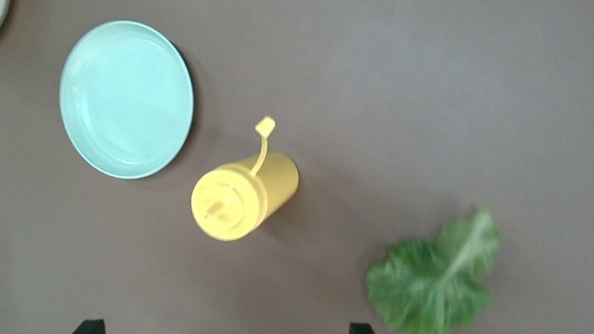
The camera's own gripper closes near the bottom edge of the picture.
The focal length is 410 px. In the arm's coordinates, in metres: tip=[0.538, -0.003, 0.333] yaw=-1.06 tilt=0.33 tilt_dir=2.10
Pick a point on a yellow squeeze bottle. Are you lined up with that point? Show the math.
Yellow squeeze bottle: at (243, 191)
Going straight down, the gripper lands at: (340, 198)
Error right in the image: about -0.059 m
Error up in the image: about 0.031 m
Image right, in the arm's axes = (cos(yaw), sin(yaw)) = (cos(-1.06), sin(-1.06)) = (0.489, -0.872)
Image up, in the arm's axes = (-sin(yaw), cos(yaw)) = (0.872, 0.489)
Move = error right * image right + error up * image up = -0.059 * (0.489, -0.872) + 0.031 * (0.872, 0.489) = (-0.002, 0.067) m
Goal = tip + move = (0.538, -0.003) + (-0.002, 0.067) = (0.536, 0.064) m
Distance to move = sqrt((-0.002)^2 + 0.067^2) = 0.067 m
Lined up (within 0.02 m)? 0.067 >= 0.02, so no
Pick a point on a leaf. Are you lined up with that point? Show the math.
Leaf: at (425, 292)
Going straight down, the gripper lands at: (340, 198)
Error right in the image: about 0.097 m
Error up in the image: about -0.099 m
Image right, in the arm's axes = (cos(yaw), sin(yaw)) = (cos(-1.06), sin(-1.06)) = (0.489, -0.872)
Image up, in the arm's axes = (-sin(yaw), cos(yaw)) = (0.872, 0.489)
Move = error right * image right + error up * image up = 0.097 * (0.489, -0.872) + (-0.099) * (0.872, 0.489) = (-0.039, -0.133) m
Goal = tip + move = (0.538, -0.003) + (-0.039, -0.133) = (0.499, -0.136) m
Distance to move = sqrt((-0.039)^2 + (-0.133)^2) = 0.139 m
Lined up (within 0.02 m)? 0.139 >= 0.02, so no
